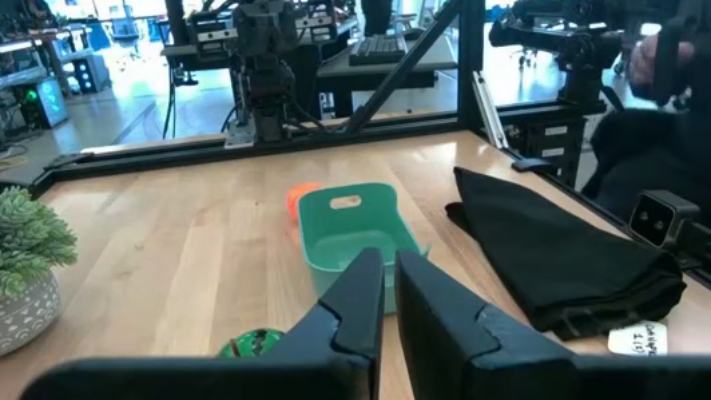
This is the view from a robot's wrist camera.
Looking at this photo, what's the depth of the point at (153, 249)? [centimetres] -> ~49.6 centimetres
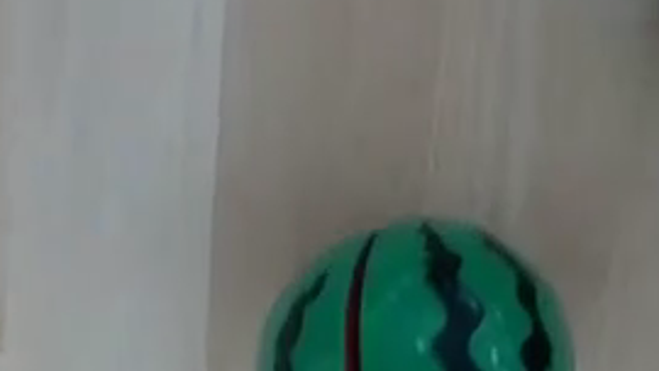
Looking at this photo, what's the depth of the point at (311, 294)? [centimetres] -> ~14.4 centimetres
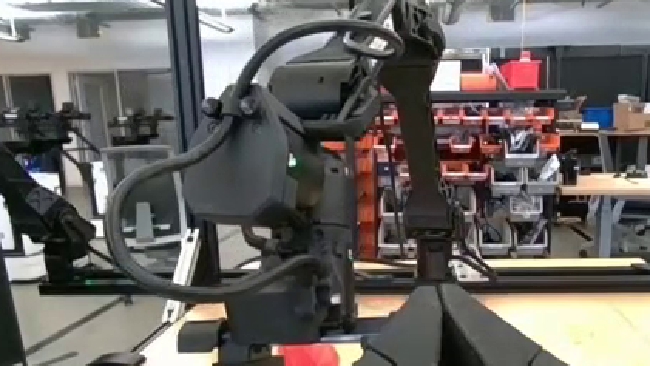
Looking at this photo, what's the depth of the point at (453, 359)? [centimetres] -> ~8.0 centimetres
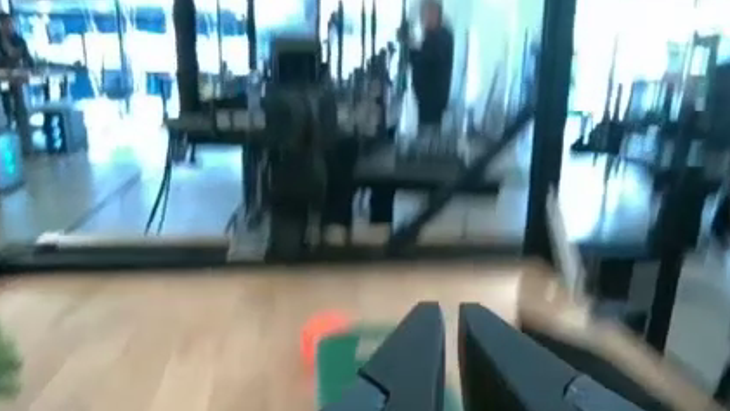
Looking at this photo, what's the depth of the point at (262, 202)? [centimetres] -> ~77.1 centimetres
